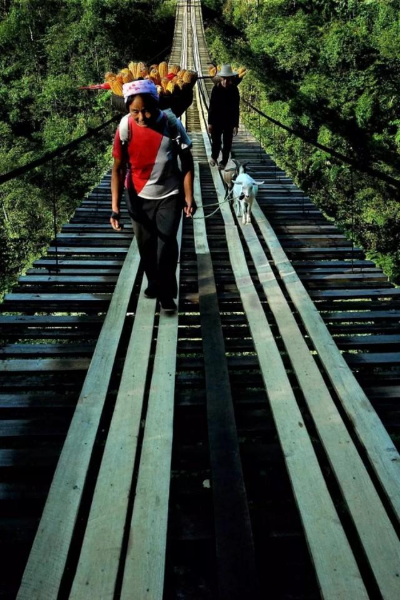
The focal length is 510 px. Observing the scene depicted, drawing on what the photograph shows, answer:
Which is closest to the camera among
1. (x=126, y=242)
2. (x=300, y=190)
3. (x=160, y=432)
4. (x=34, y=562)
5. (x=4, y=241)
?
(x=34, y=562)

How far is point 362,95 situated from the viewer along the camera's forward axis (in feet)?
79.8

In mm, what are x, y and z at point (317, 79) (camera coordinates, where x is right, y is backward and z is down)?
(5671, -24906, -10661)

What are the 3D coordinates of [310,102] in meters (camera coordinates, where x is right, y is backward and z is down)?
(5.20, -24.12, -9.24)

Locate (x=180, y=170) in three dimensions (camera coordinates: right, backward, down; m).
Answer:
(-0.12, -3.18, -0.80)

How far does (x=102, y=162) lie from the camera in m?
20.6

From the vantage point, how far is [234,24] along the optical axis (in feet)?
126

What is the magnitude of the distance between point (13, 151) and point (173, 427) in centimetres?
2600

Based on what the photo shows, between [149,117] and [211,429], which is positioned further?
[149,117]

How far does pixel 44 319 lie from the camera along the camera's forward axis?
11.3 feet

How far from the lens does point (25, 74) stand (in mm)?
33875

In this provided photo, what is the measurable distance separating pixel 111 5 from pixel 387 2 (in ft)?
53.4

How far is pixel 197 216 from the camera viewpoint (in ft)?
19.2

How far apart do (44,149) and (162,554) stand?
27.8 m

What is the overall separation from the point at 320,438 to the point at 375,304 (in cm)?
177

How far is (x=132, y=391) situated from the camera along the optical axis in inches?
103

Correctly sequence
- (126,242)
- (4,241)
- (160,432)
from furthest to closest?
(4,241) > (126,242) > (160,432)

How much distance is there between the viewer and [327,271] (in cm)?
436

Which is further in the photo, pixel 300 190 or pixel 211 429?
pixel 300 190

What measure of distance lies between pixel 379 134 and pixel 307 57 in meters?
5.90

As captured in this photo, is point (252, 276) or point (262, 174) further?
point (262, 174)

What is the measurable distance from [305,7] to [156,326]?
38.1m

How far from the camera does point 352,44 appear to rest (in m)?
25.5
